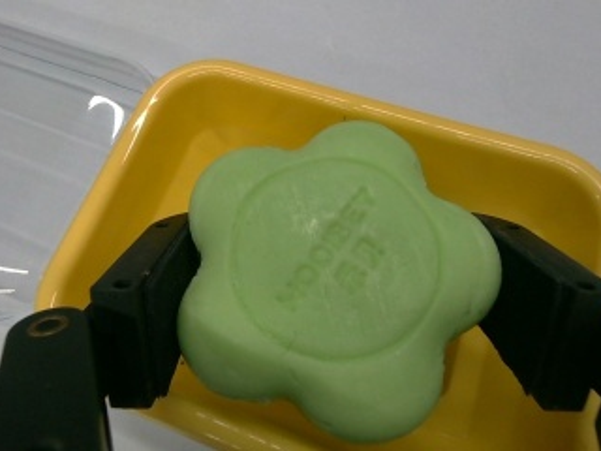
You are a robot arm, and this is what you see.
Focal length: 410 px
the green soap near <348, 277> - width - 2 inches
